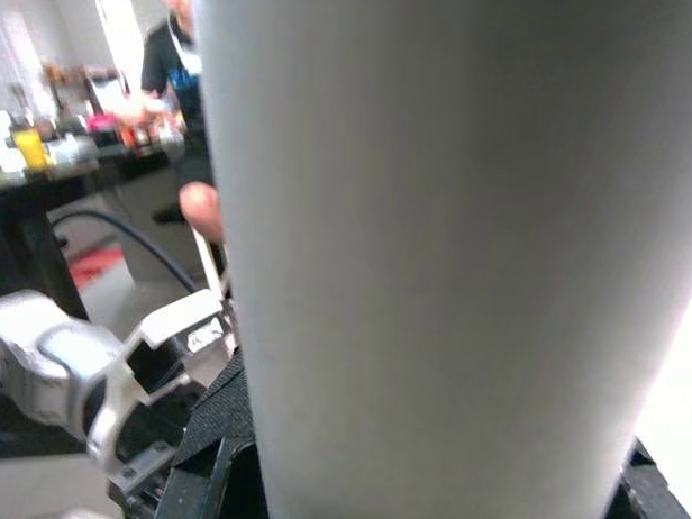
Which is the more distant of pixel (383, 143) and pixel (76, 351)? Reply in plain English.
Pixel (76, 351) is deeper.

Say which is nearer to the lens: pixel (507, 464) or pixel (123, 376). Reply in plain English.
Pixel (507, 464) is in front.

closer one? pixel (98, 457) / the leg near (437, 263)
Reply in plain English.
The nearer one is the leg near (437, 263).

Report the point-to-point distance between the leg near (437, 263) and pixel (123, 376). Answer in m. Reply in plain English.
Approximately 0.237 m.

For this image, determine the depth of pixel (174, 315). Answer in m. Reply in plain English.
That's 0.242 m.

Tell me how far it is between pixel (76, 351) and pixel (98, 457). Answer in m. Reply in plain English.
About 0.063 m apart.

What is the distance between the camera and pixel (589, 325) (m)? Reply in plain English.
Around 0.047 m.

